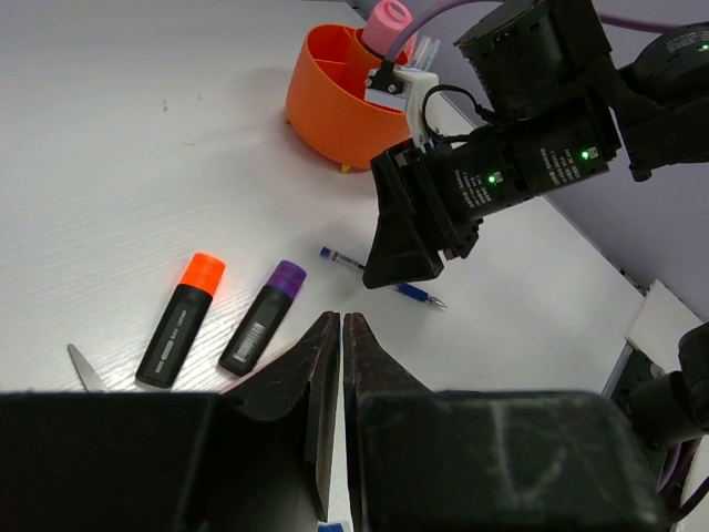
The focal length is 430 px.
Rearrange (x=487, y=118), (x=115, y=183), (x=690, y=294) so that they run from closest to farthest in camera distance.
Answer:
(x=487, y=118) < (x=115, y=183) < (x=690, y=294)

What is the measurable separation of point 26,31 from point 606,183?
751 millimetres

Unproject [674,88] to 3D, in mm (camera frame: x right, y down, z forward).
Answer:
(170, -99, 230)

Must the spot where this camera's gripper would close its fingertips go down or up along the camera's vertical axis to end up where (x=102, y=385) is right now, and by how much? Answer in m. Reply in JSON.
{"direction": "down", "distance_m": 0.054}

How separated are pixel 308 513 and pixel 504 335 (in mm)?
409

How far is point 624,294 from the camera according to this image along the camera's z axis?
2.003 ft

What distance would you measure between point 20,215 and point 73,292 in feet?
0.24

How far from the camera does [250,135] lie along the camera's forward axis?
0.46 m

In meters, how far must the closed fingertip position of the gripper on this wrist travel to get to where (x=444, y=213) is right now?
0.18

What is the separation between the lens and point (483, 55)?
253 mm

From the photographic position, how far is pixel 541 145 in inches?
10.68

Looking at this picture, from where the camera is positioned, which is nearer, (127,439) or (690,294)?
(127,439)

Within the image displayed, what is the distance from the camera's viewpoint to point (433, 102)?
12.78 inches

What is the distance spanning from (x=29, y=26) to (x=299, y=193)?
0.30 m

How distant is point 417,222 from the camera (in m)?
0.32

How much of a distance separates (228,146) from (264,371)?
39.2 cm

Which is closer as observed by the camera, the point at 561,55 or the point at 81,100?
the point at 561,55

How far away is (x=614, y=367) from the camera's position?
19.87 inches

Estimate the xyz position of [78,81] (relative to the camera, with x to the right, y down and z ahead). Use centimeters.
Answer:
(-26.2, -17.8, 40.1)

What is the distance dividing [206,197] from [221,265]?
8.3 cm

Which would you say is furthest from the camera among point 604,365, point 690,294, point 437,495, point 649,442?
point 690,294

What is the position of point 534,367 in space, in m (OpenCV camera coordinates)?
(0.183, 0.098, 0.446)

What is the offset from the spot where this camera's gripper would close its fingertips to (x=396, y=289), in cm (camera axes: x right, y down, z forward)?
(4.3, 0.1, 27.6)

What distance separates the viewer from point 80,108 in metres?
0.39

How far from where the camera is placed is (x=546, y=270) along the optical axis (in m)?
0.56

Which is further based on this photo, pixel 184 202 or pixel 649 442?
pixel 649 442

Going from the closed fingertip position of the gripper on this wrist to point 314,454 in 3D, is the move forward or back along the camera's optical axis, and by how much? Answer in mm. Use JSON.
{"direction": "back", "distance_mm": 61}
